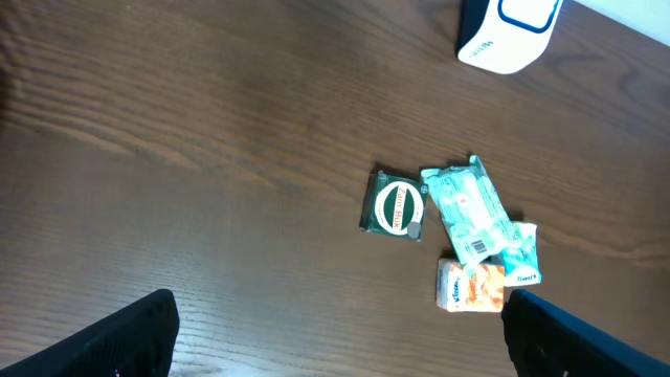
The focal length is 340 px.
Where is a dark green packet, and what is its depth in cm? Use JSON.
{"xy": [396, 195], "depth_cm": 35.8}
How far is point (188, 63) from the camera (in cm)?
32.7
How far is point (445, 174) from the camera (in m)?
0.384
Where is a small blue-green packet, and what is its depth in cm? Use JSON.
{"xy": [483, 231], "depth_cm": 37.3}
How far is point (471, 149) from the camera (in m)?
0.419
